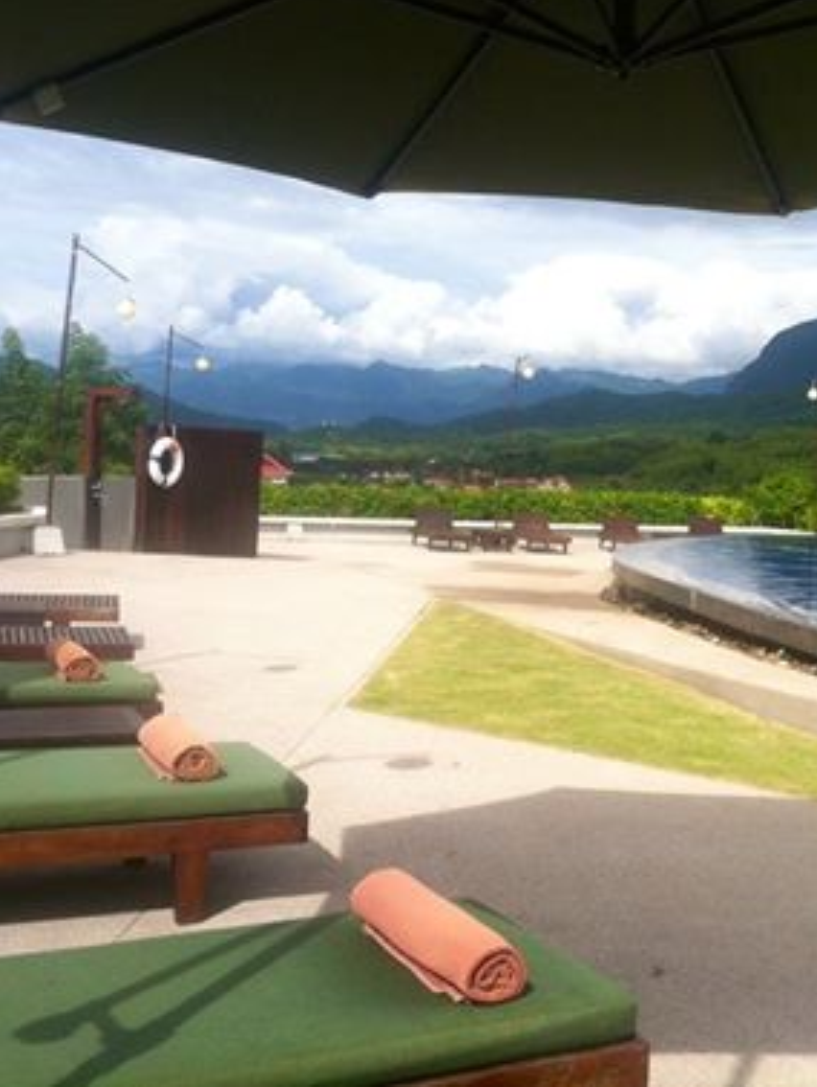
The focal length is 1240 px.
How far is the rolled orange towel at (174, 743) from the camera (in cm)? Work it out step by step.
Edge pixels: (145, 720), (214, 779)
True size ≈ 35.6 cm
Apparent size = √((214 - 145)² + (779 - 720)²) = 91 px
Depth = focal length × true size / apparent size = 1240 × 35.6 / 91 = 485.1 cm
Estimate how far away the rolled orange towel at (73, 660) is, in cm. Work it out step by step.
Edge pixels: (50, 661), (100, 661)
True size ≈ 27.3 cm
Apparent size = 100 - 50 = 50 px
Depth = focal length × true size / apparent size = 1240 × 27.3 / 50 = 677.0 cm
